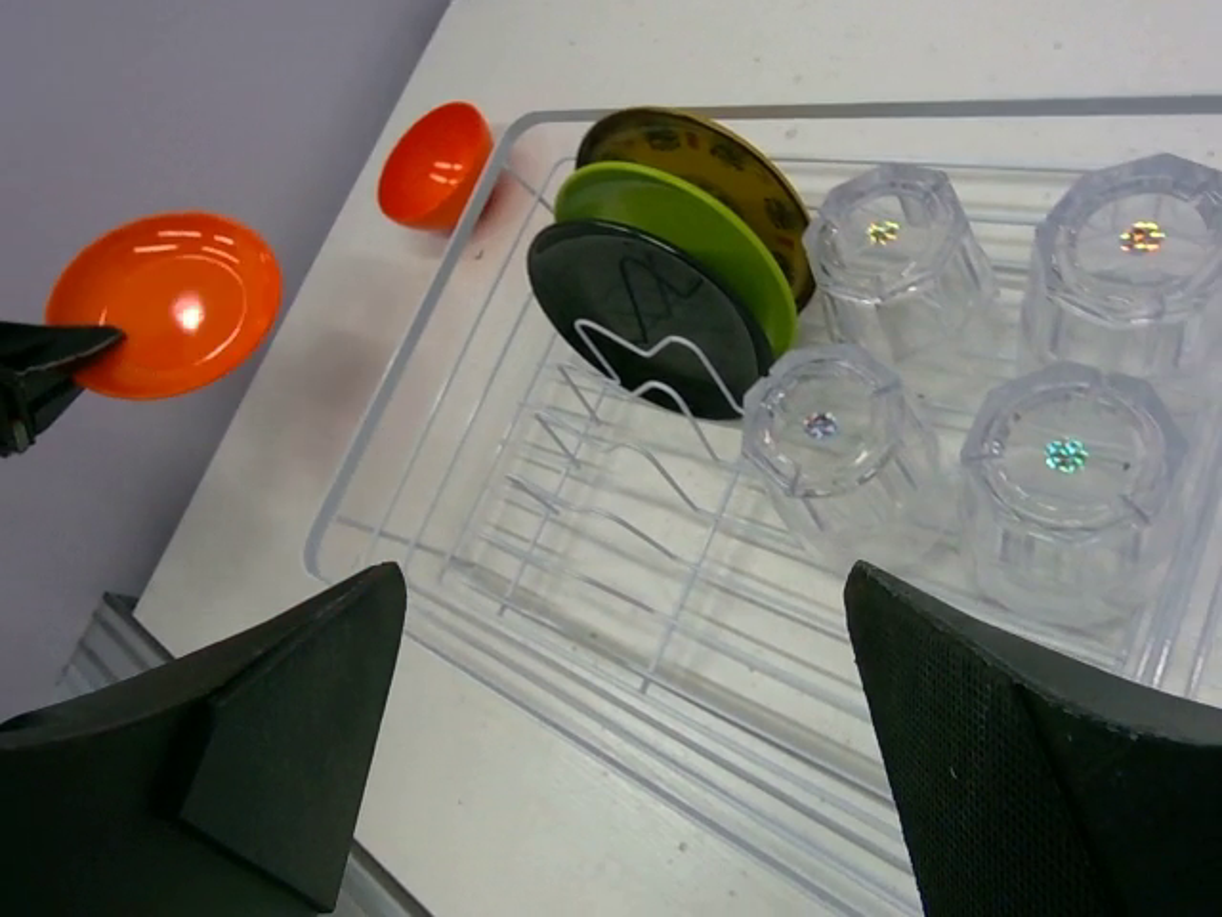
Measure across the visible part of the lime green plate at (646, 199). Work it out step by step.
Physical size ~ 12.7 cm
Edge pixels: (577, 172), (794, 307)
Size in pixels = sqrt((794 - 577)**2 + (307 - 172)**2) = 256 px
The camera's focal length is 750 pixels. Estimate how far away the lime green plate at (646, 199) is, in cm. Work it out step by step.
Depth = focal length * physical size / size in pixels = 750 * 12.7 / 256 = 37.2 cm
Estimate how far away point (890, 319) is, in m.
0.314
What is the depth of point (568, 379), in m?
0.511
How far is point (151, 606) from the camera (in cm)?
69.3
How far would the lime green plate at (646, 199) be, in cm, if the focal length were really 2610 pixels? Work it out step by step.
Depth = focal length * physical size / size in pixels = 2610 * 12.7 / 256 = 129.5 cm
